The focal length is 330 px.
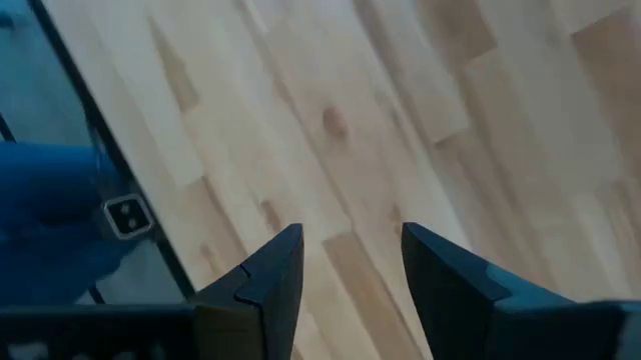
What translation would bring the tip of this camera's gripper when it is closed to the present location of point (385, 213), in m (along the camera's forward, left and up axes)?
(0.202, -0.046, -0.013)

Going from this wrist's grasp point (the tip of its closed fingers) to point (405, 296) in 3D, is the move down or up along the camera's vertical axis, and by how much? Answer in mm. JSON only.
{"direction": "down", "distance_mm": 97}

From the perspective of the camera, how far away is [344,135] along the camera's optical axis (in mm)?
308

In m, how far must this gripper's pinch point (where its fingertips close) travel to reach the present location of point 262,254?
0.04

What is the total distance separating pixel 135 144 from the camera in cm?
38.1

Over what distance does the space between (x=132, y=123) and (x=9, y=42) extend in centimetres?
183.0

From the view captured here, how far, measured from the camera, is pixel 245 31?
31.6 centimetres

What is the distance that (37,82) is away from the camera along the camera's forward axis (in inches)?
60.63

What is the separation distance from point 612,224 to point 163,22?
459 millimetres

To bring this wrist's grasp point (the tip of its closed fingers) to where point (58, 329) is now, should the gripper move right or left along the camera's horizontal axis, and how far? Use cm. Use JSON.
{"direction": "left", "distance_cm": 4.0}

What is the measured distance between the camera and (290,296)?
0.08 m

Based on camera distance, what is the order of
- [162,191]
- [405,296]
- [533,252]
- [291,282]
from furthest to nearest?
[162,191] → [405,296] → [533,252] → [291,282]

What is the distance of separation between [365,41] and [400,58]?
0.115 feet

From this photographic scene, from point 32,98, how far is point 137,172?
1739 mm

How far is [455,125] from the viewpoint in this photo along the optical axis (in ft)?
0.92

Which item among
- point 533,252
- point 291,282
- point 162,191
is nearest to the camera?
point 291,282

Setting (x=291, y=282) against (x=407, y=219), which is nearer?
(x=291, y=282)

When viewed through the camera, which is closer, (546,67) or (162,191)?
(546,67)

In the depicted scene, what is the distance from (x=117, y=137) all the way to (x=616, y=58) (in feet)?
1.61

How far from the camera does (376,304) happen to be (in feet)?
1.09

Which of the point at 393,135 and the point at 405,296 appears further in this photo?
the point at 405,296

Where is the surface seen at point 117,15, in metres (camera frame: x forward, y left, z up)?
(0.355, 0.231, 0.183)

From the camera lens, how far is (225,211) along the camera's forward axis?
36.2 centimetres

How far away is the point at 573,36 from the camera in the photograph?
243 millimetres

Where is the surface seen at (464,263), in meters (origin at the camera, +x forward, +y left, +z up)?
(0.075, -0.032, -0.019)

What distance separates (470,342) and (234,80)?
12.61 inches

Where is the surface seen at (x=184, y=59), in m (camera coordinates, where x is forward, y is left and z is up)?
(0.341, 0.150, 0.128)
